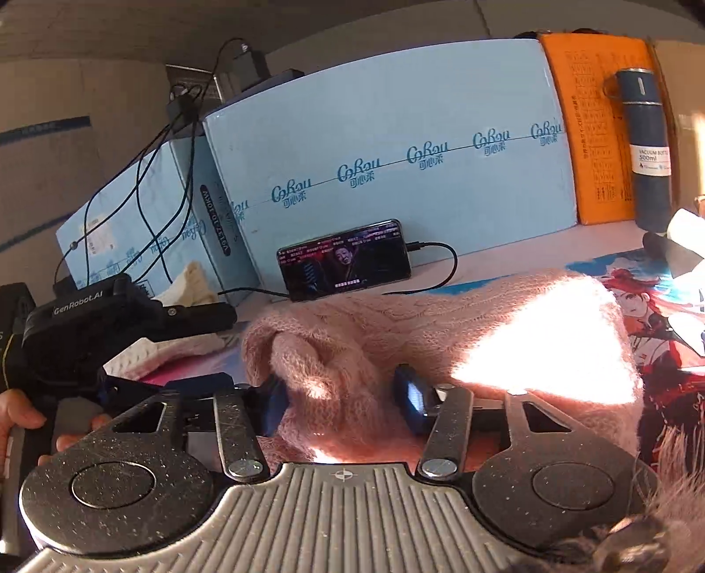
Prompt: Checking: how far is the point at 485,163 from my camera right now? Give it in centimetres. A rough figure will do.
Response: around 36 centimetres

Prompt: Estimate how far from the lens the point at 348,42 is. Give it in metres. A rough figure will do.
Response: around 3.03 metres

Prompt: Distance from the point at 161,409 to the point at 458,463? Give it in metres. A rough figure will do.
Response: around 0.08 metres

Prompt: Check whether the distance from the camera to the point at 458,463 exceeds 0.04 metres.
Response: yes

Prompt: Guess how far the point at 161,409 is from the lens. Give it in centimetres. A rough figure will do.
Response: around 8 centimetres

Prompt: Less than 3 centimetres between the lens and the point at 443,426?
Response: no

